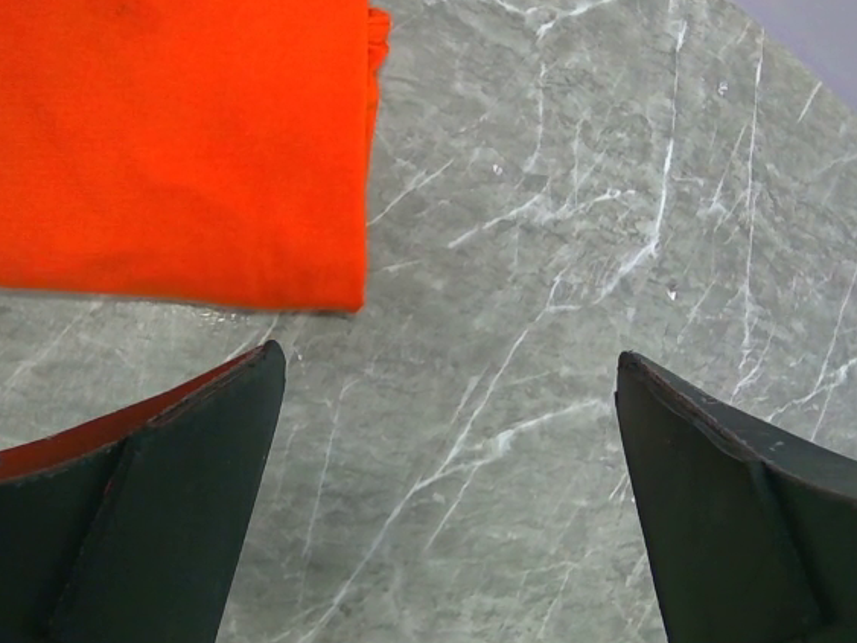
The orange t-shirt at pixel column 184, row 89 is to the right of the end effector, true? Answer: No
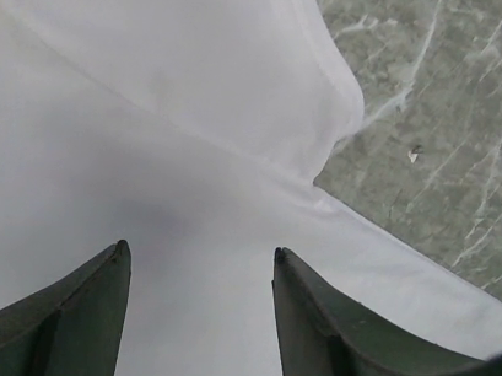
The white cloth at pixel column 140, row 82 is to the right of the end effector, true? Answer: No
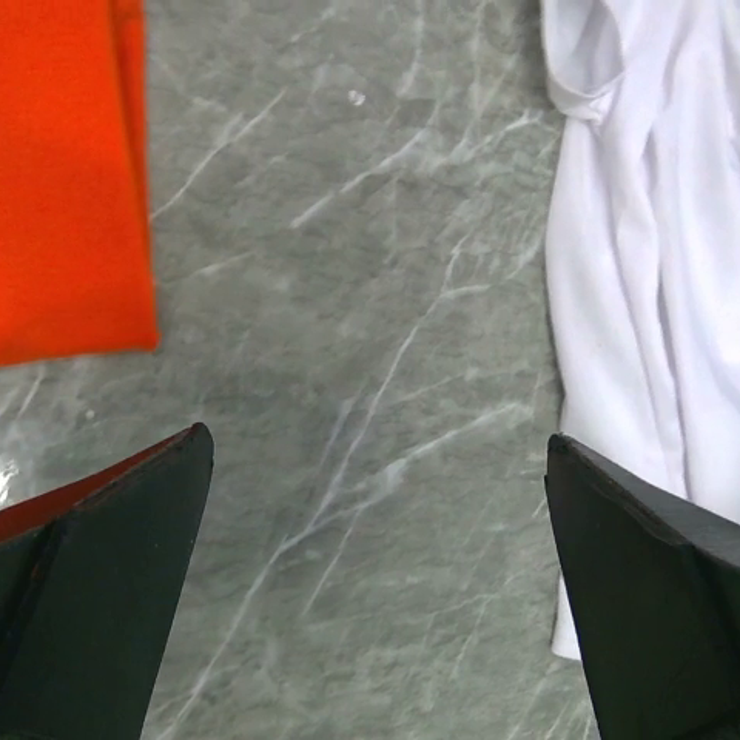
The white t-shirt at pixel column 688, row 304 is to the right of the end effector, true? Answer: Yes
